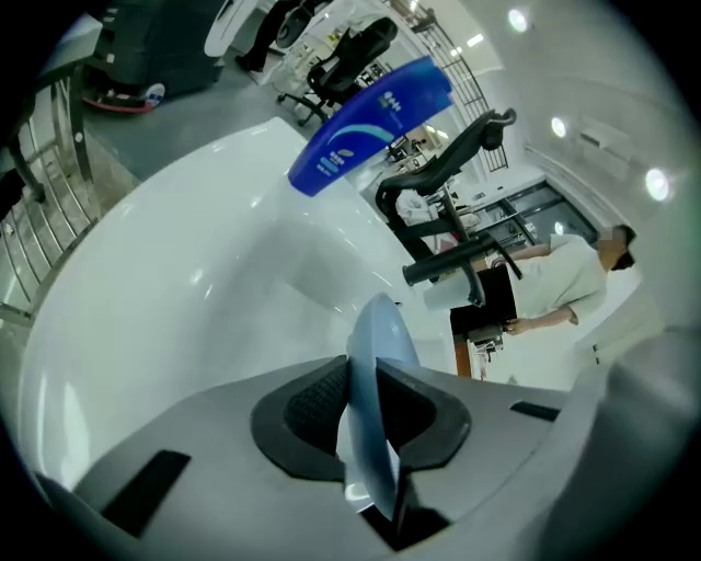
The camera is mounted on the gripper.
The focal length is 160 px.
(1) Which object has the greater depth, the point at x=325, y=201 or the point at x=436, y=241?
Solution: point at x=436, y=241
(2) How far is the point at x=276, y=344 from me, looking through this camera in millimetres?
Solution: 121
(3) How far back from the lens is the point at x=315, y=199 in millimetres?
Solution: 190
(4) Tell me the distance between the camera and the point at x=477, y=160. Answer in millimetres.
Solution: 3851
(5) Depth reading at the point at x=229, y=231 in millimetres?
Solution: 108
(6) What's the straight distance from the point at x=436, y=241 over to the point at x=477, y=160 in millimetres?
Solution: 5940
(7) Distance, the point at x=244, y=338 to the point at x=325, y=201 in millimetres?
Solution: 181
